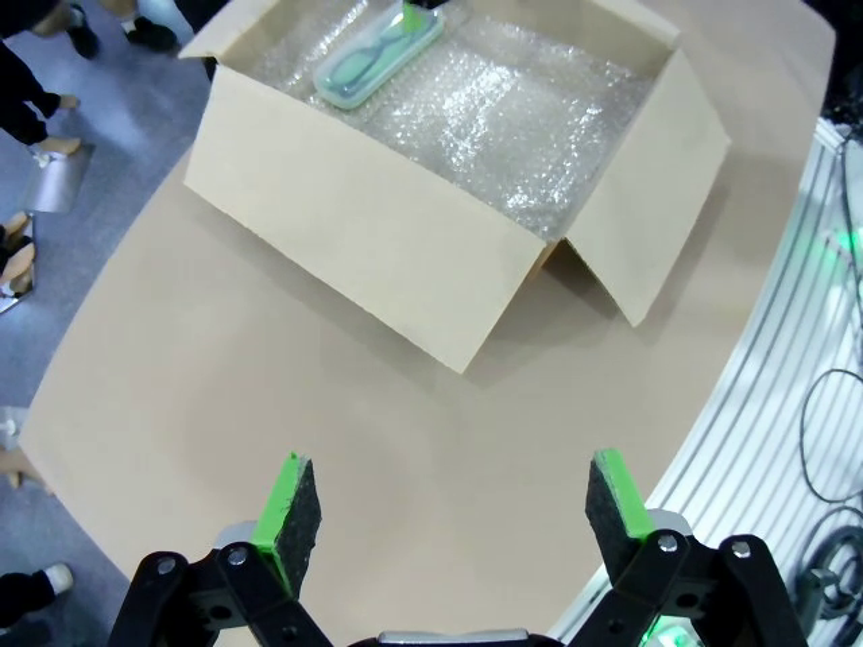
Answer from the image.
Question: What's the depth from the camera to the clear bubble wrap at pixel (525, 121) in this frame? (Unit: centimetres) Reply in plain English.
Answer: The scene depth at the clear bubble wrap at pixel (525, 121) is 44.9 centimetres.

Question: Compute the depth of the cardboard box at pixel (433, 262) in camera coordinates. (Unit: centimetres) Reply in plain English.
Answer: The camera sees the cardboard box at pixel (433, 262) at a depth of 37.5 centimetres.

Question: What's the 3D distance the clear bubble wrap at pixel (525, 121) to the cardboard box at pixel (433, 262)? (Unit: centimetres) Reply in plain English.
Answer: The straight-line distance between the clear bubble wrap at pixel (525, 121) and the cardboard box at pixel (433, 262) is 19.4 centimetres.

